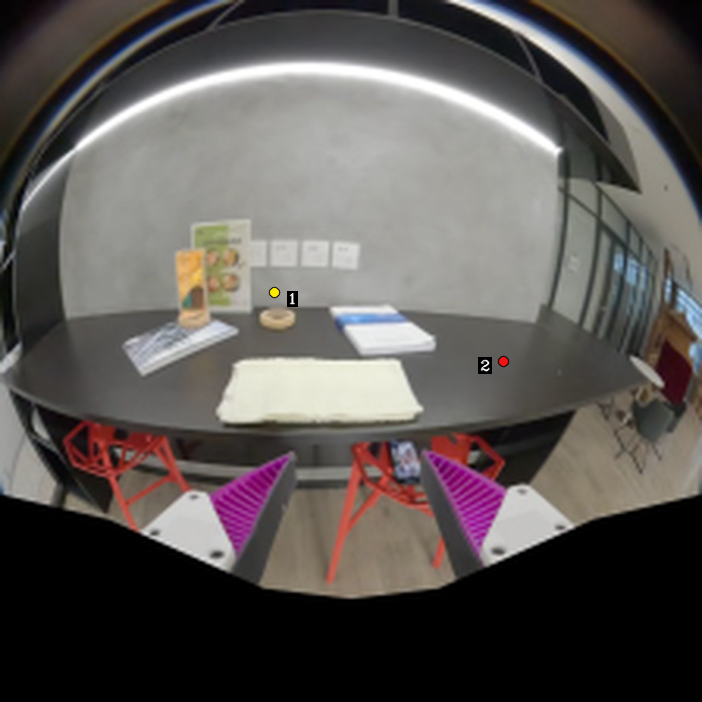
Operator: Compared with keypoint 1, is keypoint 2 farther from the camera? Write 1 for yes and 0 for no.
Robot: 0
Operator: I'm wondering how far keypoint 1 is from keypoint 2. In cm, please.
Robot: 76.0
